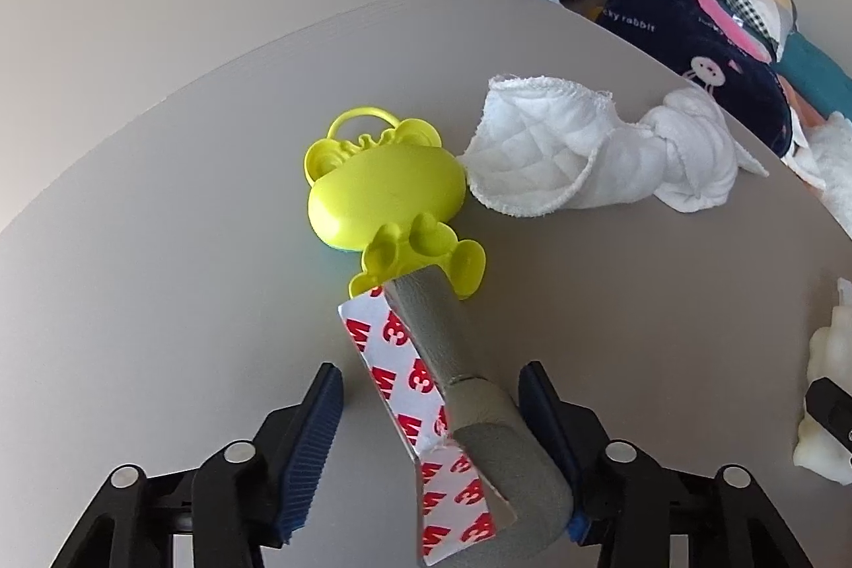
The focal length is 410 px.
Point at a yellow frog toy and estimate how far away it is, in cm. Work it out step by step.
Pixel: (385, 197)
Endpoints: (311, 227), (465, 189)
Apparent span = sqrt((465 - 311)^2 + (227 - 189)^2) = 159 px
Real span ≈ 5.3 cm
Distance = focal length * real span / apparent span = 410 * 5.3 / 159 = 13.7 cm
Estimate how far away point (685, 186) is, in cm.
15.5
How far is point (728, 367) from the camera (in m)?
0.14
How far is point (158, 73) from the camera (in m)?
0.17
